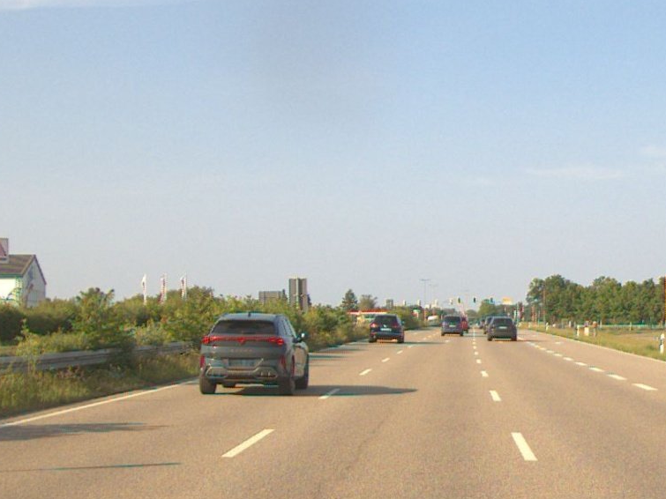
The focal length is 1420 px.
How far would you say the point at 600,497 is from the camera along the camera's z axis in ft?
40.4

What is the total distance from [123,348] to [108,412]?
36.4 feet

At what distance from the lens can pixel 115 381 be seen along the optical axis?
32127 millimetres

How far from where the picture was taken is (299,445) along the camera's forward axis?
17870mm

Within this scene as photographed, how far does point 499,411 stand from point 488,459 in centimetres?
849

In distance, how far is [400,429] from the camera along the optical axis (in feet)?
65.9

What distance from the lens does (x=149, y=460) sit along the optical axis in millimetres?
15874

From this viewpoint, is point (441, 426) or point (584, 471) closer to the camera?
point (584, 471)

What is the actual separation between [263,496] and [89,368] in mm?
19825

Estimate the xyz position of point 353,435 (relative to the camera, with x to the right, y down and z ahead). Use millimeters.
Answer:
(264, 2375, 19166)

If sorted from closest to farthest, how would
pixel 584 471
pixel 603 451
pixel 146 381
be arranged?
pixel 584 471
pixel 603 451
pixel 146 381

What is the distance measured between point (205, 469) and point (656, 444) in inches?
242

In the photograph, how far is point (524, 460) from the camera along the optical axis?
1576cm

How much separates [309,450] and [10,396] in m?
8.98

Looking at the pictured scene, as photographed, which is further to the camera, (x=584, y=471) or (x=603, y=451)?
(x=603, y=451)

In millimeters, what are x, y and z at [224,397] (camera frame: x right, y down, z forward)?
(-2081, 2754, 28277)

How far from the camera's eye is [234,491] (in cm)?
1295

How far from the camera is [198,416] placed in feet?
75.4

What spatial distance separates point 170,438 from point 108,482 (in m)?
4.96

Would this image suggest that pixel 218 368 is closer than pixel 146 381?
Yes

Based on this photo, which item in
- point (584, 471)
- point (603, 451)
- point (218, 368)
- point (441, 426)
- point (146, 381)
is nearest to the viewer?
point (584, 471)

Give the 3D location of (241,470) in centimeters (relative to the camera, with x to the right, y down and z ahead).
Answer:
(-92, 214, 1464)

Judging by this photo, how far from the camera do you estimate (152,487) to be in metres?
13.4
